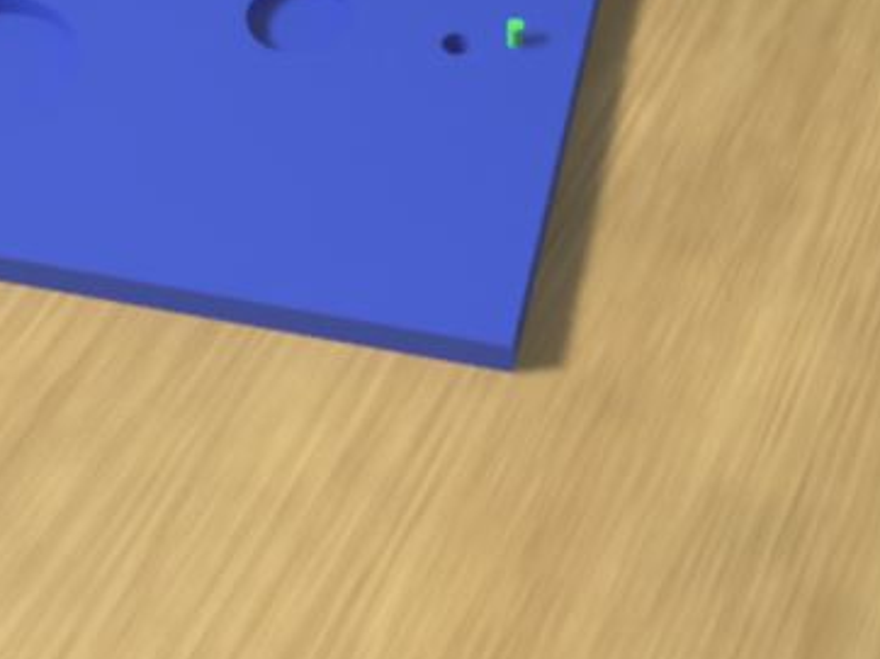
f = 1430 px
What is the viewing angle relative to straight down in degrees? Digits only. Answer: 32
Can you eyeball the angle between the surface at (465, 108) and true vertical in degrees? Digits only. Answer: 90
